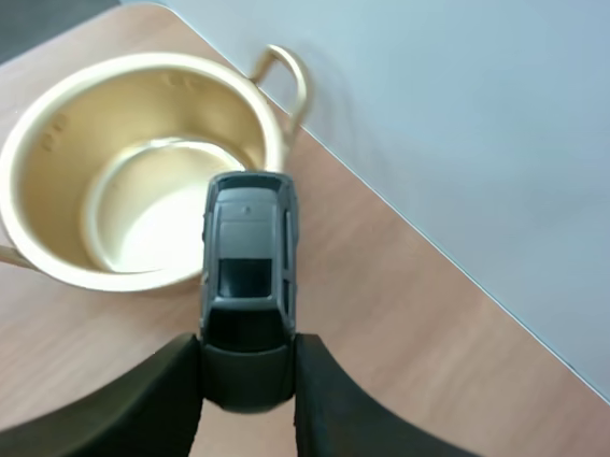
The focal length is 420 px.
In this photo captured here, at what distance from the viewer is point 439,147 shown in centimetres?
22.8

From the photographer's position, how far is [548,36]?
0.147 metres

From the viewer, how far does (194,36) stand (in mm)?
384

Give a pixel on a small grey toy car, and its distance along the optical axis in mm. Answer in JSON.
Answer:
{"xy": [246, 271], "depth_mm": 109}

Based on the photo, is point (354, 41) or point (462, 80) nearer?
point (462, 80)

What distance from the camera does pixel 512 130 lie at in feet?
0.602

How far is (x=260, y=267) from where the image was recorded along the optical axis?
0.358 feet

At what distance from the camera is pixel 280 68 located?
0.312m

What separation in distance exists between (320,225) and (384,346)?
94 millimetres

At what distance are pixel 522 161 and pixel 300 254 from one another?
151 mm

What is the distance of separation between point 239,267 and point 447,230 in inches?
7.75

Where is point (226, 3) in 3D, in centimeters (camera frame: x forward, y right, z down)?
(31.3, -5.9, -16.9)

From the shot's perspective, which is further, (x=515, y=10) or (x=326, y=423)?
(x=515, y=10)

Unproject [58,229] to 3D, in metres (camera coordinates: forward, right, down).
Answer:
(0.265, -0.160, 0.001)

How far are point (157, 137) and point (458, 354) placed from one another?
0.267 metres

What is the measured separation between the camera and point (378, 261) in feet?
0.947

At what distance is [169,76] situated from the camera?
0.281m

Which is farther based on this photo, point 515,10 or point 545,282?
point 545,282
